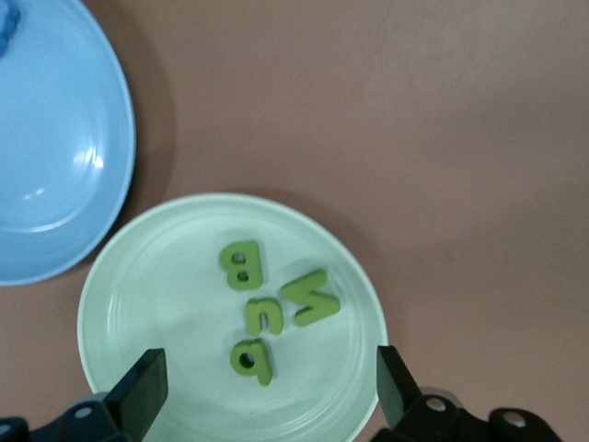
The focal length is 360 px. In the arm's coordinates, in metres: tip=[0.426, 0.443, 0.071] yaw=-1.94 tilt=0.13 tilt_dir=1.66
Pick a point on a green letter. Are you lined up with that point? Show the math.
Green letter: at (322, 306)
Spot straight below the gripper: (290, 298)
Offset right in the picture: about 0.021 m
Offset up in the picture: about -0.005 m
Picture right, in the arm's axes = (cos(yaw), sin(yaw)) = (cos(-1.94), sin(-1.94)) = (-0.361, -0.933)
Picture up, in the arm's axes = (-sin(yaw), cos(yaw)) = (0.933, -0.361)
Move = offset right * picture right + offset up * picture up = 0.021 * (-0.361, -0.933) + (-0.005) * (0.933, -0.361) = (-0.012, -0.018) m
Goal = tip + move = (0.426, 0.443) + (-0.012, -0.018) = (0.414, 0.425) m
Length of the move = sqrt((-0.012)^2 + (-0.018)^2) = 0.022 m
Lined up (within 0.02 m)? 0.022 >= 0.02, so no
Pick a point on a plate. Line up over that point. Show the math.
Plate: at (172, 283)
Spot straight below the gripper: (290, 298)
Offset right in the picture: about -0.080 m
Offset up in the picture: about 0.005 m
Picture right, in the arm's axes = (cos(yaw), sin(yaw)) = (cos(-1.94), sin(-1.94)) = (-0.361, -0.933)
Picture up, in the arm's axes = (-sin(yaw), cos(yaw)) = (0.933, -0.361)
Move = offset right * picture right + offset up * picture up = -0.080 * (-0.361, -0.933) + 0.005 * (0.933, -0.361) = (0.034, 0.073) m
Goal = tip + move = (0.426, 0.443) + (0.034, 0.073) = (0.460, 0.516) m
Length of the move = sqrt(0.034^2 + 0.073^2) = 0.081 m
Already lined up (within 0.02 m)? 0.081 >= 0.02, so no
